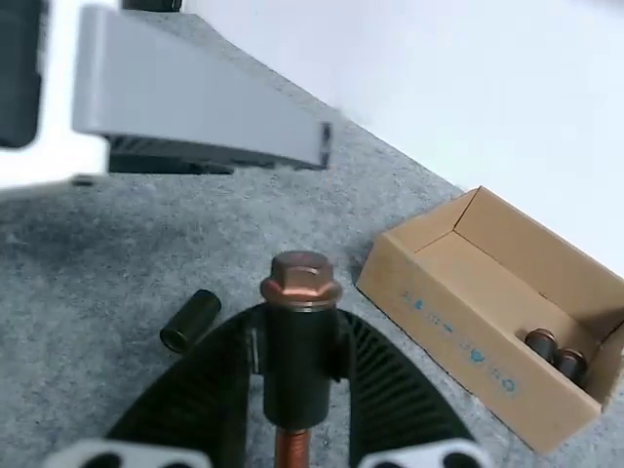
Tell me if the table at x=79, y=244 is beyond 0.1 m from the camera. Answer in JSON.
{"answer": true}
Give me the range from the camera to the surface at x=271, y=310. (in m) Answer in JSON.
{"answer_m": 0.106}
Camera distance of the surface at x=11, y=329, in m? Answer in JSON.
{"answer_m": 0.214}
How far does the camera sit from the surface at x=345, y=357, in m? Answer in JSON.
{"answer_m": 0.110}
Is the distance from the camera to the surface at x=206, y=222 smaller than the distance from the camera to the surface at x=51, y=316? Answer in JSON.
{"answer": false}
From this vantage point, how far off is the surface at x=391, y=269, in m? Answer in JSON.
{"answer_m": 0.281}
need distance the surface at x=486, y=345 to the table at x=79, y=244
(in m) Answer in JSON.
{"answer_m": 0.247}
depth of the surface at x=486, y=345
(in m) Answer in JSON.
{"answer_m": 0.250}
